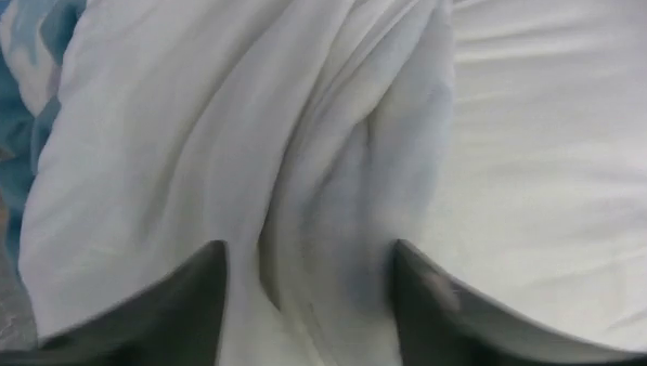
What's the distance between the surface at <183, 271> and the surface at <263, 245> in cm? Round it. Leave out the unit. 4
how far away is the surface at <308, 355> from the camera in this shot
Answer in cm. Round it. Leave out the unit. 14
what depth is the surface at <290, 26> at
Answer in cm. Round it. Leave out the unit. 15
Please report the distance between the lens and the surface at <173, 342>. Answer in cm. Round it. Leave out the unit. 9
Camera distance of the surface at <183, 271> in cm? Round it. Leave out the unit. 11
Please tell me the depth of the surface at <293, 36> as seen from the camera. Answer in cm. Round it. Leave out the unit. 15
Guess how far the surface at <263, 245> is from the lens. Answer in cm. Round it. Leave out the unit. 14
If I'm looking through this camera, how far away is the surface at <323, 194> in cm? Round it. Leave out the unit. 14
